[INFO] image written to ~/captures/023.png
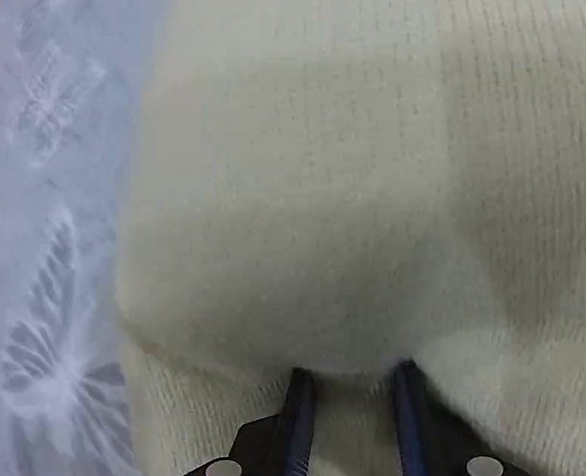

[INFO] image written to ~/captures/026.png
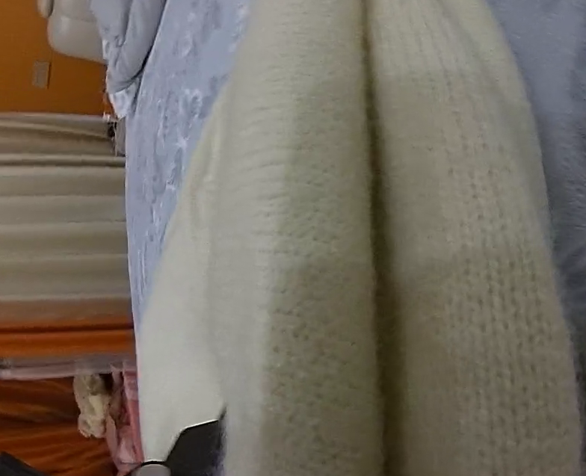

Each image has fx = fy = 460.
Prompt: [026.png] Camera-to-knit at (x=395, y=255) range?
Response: The camera is separated from the knit at (x=395, y=255) by 7.4 cm.

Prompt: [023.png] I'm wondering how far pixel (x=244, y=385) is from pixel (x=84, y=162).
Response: A string stretched from pixel (x=84, y=162) to pixel (x=244, y=385) would measure 17.8 cm.

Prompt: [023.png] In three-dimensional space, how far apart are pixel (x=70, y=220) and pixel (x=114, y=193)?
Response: The segment joining pixel (x=70, y=220) and pixel (x=114, y=193) has a length of 3.6 cm.

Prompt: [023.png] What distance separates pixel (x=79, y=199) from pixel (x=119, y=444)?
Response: Taking depth into account, pixel (x=79, y=199) and pixel (x=119, y=444) are 12.5 cm apart.

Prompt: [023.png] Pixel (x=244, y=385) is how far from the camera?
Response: Pixel (x=244, y=385) has a depth from the camera of 11.2 cm.

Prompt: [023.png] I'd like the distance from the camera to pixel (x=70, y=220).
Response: The estimated depth of pixel (x=70, y=220) from the camera is 22.5 cm.

